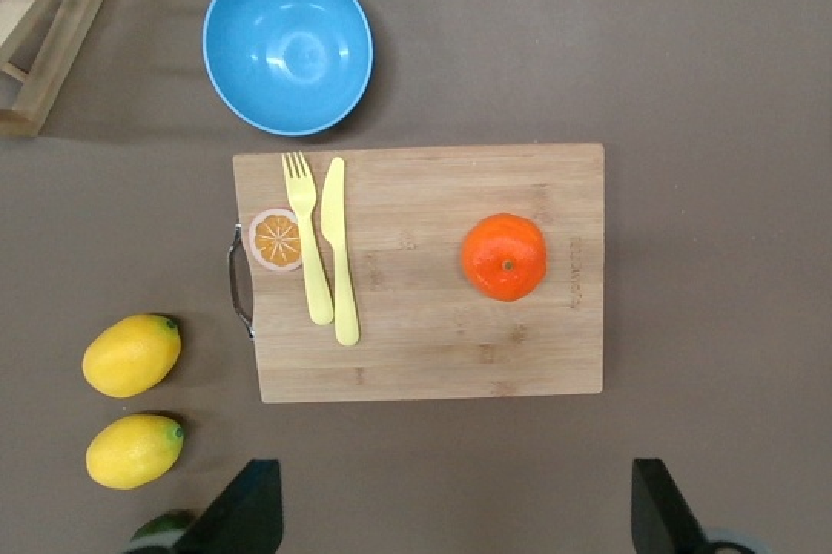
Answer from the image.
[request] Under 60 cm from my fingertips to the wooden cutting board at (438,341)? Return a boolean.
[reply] true
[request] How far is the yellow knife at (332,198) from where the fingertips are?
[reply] 40.5 cm
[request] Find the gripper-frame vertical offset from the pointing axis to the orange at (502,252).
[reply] 3.0 cm up
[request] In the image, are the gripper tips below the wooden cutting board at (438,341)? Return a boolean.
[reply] true
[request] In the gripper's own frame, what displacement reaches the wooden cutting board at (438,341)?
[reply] 4.5 cm left, 6.1 cm down and 39.4 cm forward
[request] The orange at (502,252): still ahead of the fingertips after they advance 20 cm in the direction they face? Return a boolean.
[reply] true
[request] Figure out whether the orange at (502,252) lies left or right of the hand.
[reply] right
